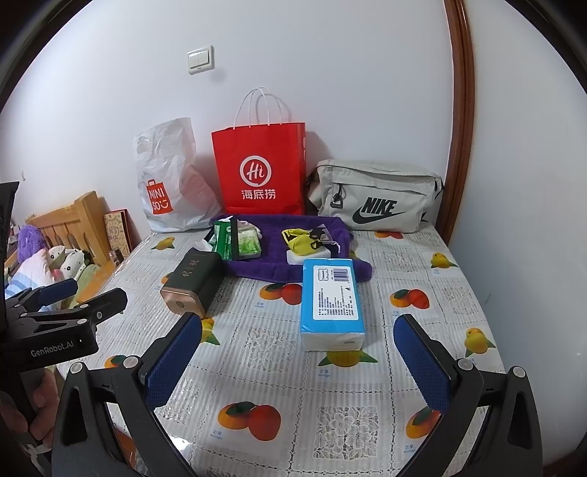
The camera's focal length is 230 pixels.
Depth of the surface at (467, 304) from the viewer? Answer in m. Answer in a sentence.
The distance between the lens and the surface at (467, 304) is 0.359 m.
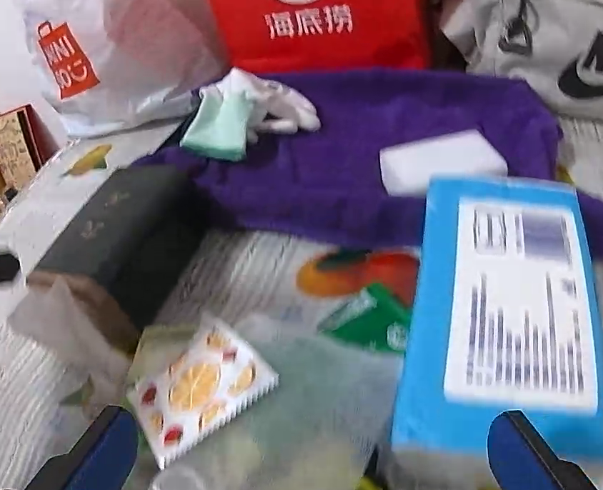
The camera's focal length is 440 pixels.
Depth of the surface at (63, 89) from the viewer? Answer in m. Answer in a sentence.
The distance between the lens and the surface at (63, 89) is 0.472 m.
